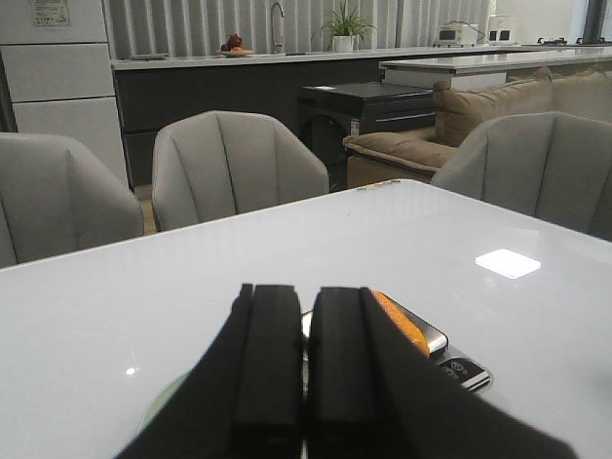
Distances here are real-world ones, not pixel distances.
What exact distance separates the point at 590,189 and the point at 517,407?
2.704ft

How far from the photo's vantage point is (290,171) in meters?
1.303

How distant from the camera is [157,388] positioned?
20.71 inches

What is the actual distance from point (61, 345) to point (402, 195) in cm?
75.9

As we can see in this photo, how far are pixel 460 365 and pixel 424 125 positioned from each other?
1.935 meters

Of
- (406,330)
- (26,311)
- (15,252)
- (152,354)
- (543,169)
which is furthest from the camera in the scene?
(543,169)

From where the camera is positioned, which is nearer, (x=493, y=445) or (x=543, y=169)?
(x=493, y=445)

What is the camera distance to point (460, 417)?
0.071 m

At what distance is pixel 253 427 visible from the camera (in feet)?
0.241

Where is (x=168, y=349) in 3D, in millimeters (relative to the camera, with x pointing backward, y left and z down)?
(-590, 167, 145)

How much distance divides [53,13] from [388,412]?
323.5 centimetres

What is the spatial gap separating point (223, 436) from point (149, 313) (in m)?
0.635

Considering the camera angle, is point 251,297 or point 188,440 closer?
point 188,440

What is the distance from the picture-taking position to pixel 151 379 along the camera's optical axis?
0.540 metres

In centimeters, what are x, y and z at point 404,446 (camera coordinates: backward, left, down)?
(-6.8, -1.4, 3.0)

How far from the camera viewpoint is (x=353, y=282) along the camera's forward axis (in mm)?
734

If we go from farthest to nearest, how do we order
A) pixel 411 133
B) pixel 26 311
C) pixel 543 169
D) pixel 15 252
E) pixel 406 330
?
pixel 411 133 > pixel 543 169 > pixel 15 252 > pixel 26 311 > pixel 406 330

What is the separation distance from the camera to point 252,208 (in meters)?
1.324

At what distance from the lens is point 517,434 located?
0.068 metres

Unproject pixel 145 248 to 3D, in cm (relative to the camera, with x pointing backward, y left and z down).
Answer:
(-85.7, 28.6, 3.4)

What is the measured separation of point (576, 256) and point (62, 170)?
103.1cm

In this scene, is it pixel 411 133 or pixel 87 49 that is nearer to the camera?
pixel 411 133

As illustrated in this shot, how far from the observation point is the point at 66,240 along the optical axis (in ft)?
3.534
